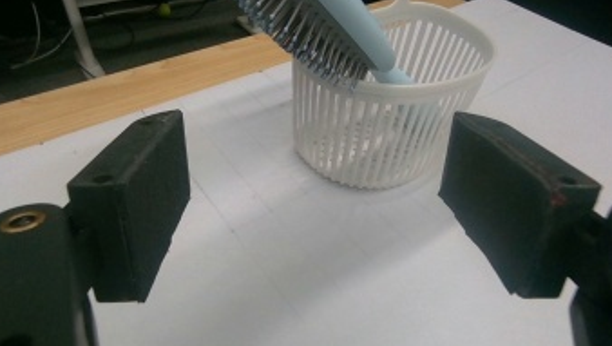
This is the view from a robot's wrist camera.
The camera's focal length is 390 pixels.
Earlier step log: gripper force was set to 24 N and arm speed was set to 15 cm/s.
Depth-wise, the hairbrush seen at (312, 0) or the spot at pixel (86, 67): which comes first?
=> The hairbrush seen at (312, 0).
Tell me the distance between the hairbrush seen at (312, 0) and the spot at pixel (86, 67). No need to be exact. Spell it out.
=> One hundred fifty-five centimetres.
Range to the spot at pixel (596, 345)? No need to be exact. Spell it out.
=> Seven centimetres.
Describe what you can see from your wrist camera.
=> A light blue hairbrush rests in a white slotted plastic basket on a white surface, with two dark gripper fingers in the foreground.
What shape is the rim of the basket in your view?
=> Rounded, roughly oval.
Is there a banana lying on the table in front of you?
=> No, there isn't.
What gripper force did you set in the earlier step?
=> The gripper force was set to 24 N.
